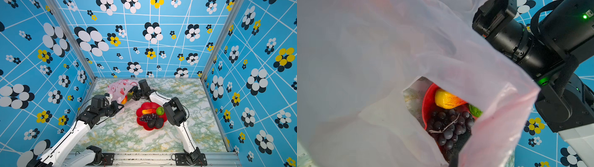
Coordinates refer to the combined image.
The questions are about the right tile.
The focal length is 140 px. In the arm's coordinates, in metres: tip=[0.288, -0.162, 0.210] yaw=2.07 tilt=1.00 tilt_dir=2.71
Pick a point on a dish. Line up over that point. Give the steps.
Dish: at (428, 99)
Spot straight below the gripper: (456, 158)
Error right in the image: about 0.113 m (as if seen from straight overhead; perspective puts the point's pixel left of the landing spot)
Error up in the image: about 0.021 m
Image right, in the arm's axes = (cos(yaw), sin(yaw)) = (cos(2.07), sin(2.07)) = (-0.479, 0.878)
Image up, in the arm's axes = (-sin(yaw), cos(yaw)) = (-0.878, -0.479)
Move = error right * image right + error up * image up = 0.113 * (-0.479, 0.878) + 0.021 * (-0.878, -0.479) = (-0.073, 0.089) m
New position = tip + move = (0.288, -0.162) + (-0.073, 0.089) = (0.215, -0.073) m
Length of the move = sqrt((-0.073)^2 + 0.089^2) = 0.115 m
Lined up before moving (within 0.02 m)? 0.115 >= 0.02, so no
